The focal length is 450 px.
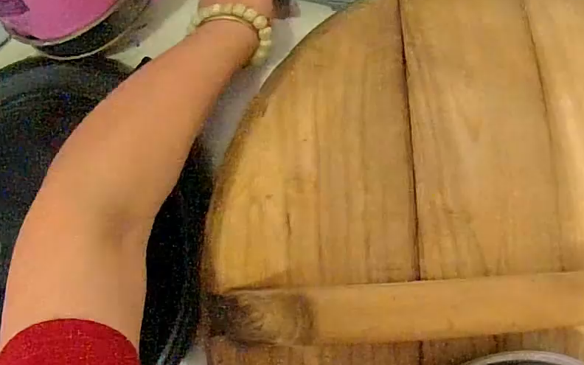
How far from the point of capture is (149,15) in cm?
48.0

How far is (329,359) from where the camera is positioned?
0.298 meters

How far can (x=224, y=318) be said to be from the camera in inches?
11.81

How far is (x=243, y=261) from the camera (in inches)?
12.00

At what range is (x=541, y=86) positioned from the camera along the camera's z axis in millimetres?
348

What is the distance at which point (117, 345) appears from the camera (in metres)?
0.193

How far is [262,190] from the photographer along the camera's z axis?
31.5 centimetres

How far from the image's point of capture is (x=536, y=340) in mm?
307

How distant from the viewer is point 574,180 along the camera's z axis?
32.9 centimetres
